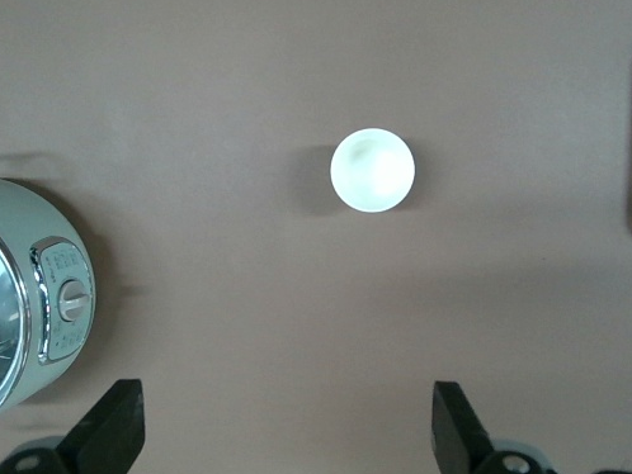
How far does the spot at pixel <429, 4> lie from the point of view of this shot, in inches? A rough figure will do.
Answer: 20 inches
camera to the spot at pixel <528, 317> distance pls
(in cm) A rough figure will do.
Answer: 54 centimetres
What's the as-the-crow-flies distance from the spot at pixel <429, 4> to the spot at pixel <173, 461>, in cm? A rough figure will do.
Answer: 59 centimetres
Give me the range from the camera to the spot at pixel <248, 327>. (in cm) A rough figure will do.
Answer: 56 centimetres
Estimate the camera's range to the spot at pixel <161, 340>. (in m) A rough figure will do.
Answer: 0.57 metres
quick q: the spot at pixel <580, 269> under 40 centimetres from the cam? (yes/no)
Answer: no
